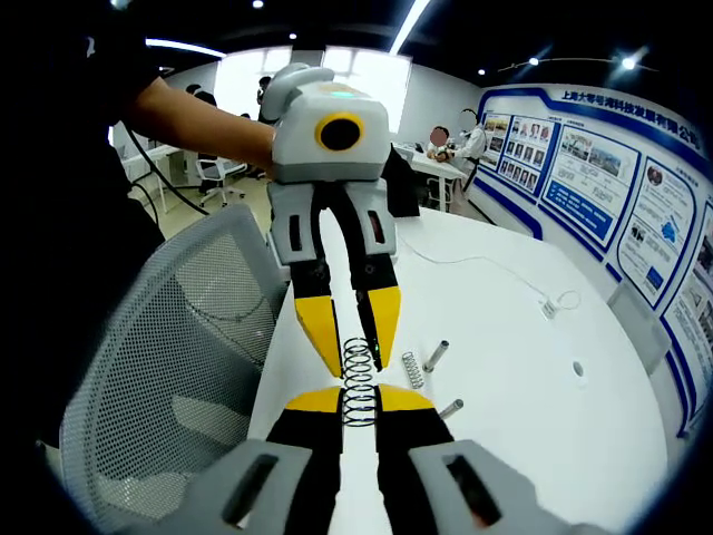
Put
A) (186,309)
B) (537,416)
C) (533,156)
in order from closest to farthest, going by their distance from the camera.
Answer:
(186,309), (537,416), (533,156)

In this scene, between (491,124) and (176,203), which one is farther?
(491,124)

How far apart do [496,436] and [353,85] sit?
192.15 inches

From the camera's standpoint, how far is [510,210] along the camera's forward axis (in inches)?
111.02

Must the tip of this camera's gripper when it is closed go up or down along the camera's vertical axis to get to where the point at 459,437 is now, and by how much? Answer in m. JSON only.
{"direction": "down", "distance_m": 0.136}

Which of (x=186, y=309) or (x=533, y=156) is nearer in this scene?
(x=186, y=309)

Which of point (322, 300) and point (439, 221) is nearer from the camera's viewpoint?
point (322, 300)

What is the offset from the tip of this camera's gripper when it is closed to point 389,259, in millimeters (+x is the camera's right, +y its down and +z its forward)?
(14, -72, 19)

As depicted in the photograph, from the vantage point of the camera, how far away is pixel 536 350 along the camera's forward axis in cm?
34.7

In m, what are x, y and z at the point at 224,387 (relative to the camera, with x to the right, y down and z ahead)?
(-0.176, 0.143, 0.241)

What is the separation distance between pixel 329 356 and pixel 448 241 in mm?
597

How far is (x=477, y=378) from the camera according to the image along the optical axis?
0.963 ft

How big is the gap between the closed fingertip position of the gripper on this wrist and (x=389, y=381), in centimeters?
17.2

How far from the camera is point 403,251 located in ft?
1.80

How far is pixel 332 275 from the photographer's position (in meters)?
0.43

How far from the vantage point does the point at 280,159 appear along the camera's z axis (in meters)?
0.12

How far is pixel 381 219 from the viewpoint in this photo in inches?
5.98

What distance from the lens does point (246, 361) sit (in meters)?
0.29

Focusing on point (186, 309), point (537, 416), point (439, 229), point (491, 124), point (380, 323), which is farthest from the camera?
point (491, 124)

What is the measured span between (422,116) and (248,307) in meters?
4.73

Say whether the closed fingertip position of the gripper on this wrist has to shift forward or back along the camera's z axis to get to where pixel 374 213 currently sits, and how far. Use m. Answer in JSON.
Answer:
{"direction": "forward", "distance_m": 0.028}

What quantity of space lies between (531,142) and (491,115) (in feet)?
4.59

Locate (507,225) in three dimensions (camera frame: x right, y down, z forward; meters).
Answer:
(2.153, -0.739, 2.917)

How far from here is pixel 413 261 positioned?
516 millimetres

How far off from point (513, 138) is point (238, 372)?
4.04m

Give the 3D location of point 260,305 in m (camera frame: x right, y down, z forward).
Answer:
(-0.157, 0.047, 0.342)

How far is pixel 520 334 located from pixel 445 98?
189.86 inches
